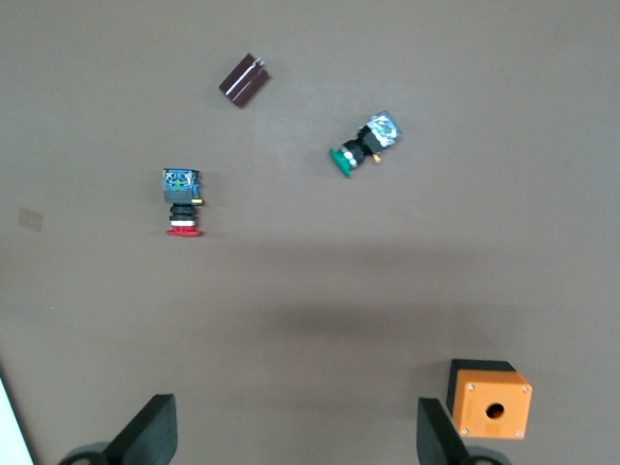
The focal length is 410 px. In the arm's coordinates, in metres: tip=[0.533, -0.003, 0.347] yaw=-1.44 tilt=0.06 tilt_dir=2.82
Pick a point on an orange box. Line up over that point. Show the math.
Orange box: at (488, 400)
Where the gripper would land: (323, 255)
Gap right in the picture ≈ 0.193 m
Gap up in the picture ≈ -0.166 m
Picture right, in the arm's axes = (cos(yaw), sin(yaw)) = (cos(-1.44), sin(-1.44)) = (0.130, -0.991)
Picture up, in the arm's axes = (-sin(yaw), cos(yaw)) = (0.991, 0.130)
Move = gap right × picture right + gap up × picture up = 0.193 × (0.130, -0.991) + (-0.166) × (0.991, 0.130) = (-0.139, -0.213) m
New position = tip + move = (0.533, -0.003) + (-0.139, -0.213) = (0.394, -0.216) m
Distance to move = √((-0.139)² + (-0.213)²) = 0.254 m
Lined up already (within 0.02 m)? 0.254 ≥ 0.02, so no
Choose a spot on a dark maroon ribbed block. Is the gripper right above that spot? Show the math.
Dark maroon ribbed block: at (247, 76)
Where the gripper would land: (323, 255)
Gap right in the picture ≈ -0.081 m
Gap up in the picture ≈ 0.204 m
Picture right, in the arm's axes = (cos(yaw), sin(yaw)) = (cos(-1.44), sin(-1.44)) = (0.130, -0.991)
Picture up, in the arm's axes = (-sin(yaw), cos(yaw)) = (0.991, 0.130)
Move = gap right × picture right + gap up × picture up = -0.081 × (0.130, -0.991) + 0.204 × (0.991, 0.130) = (0.192, 0.107) m
New position = tip + move = (0.533, -0.003) + (0.192, 0.107) = (0.725, 0.104) m
Distance to move = √(0.192² + 0.107²) = 0.220 m
Lined up (within 0.02 m)? 0.220 ≥ 0.02, so no
